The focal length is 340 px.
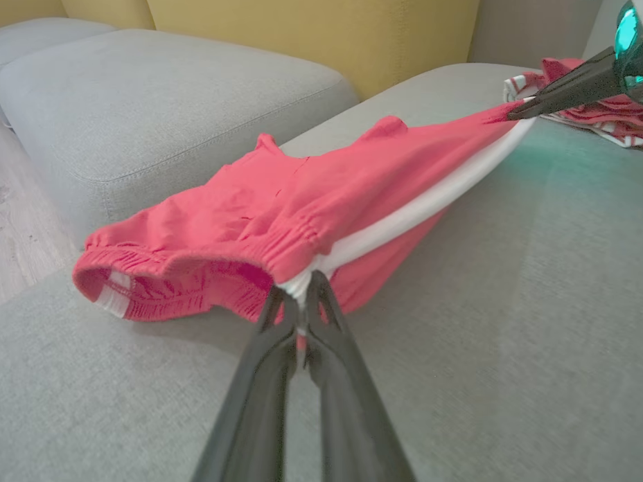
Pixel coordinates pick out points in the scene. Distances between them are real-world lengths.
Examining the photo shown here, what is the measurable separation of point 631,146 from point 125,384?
47.9cm

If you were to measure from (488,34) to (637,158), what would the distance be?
63.3cm

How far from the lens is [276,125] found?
58.2cm

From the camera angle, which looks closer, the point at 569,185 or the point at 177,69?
the point at 569,185

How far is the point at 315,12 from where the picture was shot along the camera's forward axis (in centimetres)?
73.4

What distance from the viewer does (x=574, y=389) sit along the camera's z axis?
17.1 cm

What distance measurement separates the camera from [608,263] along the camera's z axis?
0.231 m

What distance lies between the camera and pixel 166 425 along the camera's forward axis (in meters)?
0.162

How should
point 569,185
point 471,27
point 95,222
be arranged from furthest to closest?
point 471,27
point 95,222
point 569,185

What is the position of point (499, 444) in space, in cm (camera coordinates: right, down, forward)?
(8.1, 9.3, 15.4)

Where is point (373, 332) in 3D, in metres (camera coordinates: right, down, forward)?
(0.029, 0.053, 0.195)

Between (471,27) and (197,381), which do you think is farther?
(471,27)

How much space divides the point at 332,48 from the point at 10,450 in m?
0.811

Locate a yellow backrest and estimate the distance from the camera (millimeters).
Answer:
(313, 31), 760 millimeters

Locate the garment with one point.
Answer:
(271, 219)

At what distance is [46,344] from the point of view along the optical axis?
20.6 cm

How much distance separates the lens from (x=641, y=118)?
335mm

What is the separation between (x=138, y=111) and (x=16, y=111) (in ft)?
1.545

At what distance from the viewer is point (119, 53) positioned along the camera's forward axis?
33.82 inches
